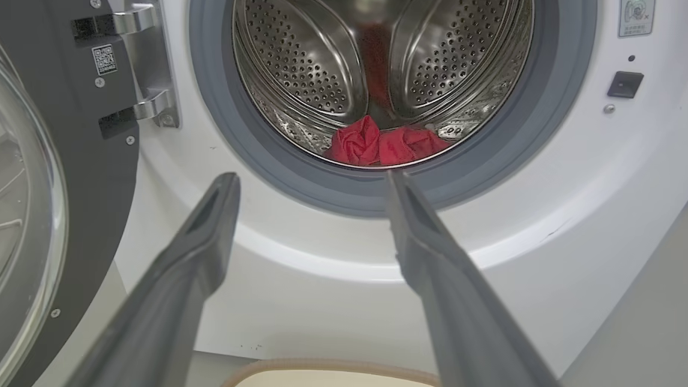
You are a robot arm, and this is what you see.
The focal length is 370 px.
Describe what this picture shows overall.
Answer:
A white front-loading washing machine faces the camera, with some red fabric lying at the bottom of its metal drum. Two dark gripper fingers reach toward it from the bottom of the view. The rim of a pale, cream-colored object shows at the lower edge.
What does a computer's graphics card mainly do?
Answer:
A graphics card mainly produces the images that are shown on the screen.
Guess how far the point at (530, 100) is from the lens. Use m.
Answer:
0.344 metres
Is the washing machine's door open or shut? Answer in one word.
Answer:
Open
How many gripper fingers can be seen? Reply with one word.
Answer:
Two
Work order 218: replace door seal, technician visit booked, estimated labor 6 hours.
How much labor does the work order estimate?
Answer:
The work order estimates 6 hours of labor.
